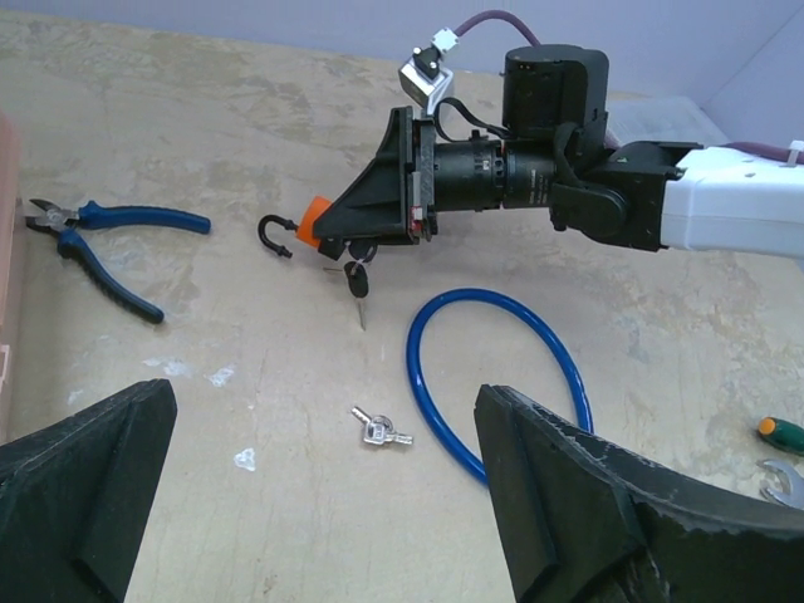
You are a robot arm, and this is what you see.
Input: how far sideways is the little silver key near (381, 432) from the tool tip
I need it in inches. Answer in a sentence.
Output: The sideways correction needed to align the end effector with the little silver key near (381, 432) is 1.2 in right.
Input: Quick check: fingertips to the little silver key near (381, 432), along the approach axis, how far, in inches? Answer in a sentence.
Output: Along the gripper's pointing direction, the little silver key near (381, 432) lies ahead of the fingertips by 5.3 in.
